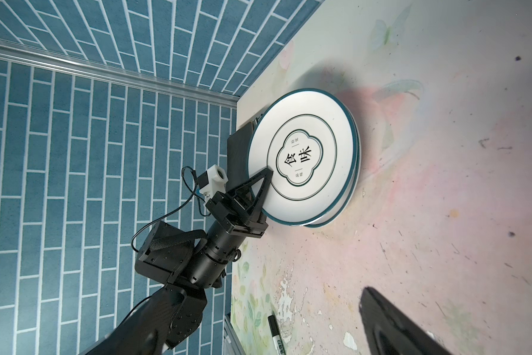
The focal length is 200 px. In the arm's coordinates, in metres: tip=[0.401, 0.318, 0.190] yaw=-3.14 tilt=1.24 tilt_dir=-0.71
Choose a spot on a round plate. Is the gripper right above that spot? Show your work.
Round plate: at (305, 153)
Going straight down, the gripper lands at: (453, 268)
Error right in the image ≈ -0.119 m
Error up in the image ≈ 0.124 m
Image right, in the arm's axes = (cos(yaw), sin(yaw)) = (cos(-3.14), sin(-3.14)) = (-1.000, -0.002)
Image up, in the arm's axes = (-sin(yaw), cos(yaw)) = (0.002, -1.000)
Move = error right * image right + error up * image up = -0.119 * (-1.000, -0.002) + 0.124 * (0.002, -1.000) = (0.119, -0.124) m
New position = tip + move = (0.401, 0.318) + (0.119, -0.124) = (0.520, 0.194) m
Length of the move = sqrt(0.119^2 + (-0.124)^2) = 0.172 m
Lined up (within 0.02 m)? 0.172 >= 0.02, so no
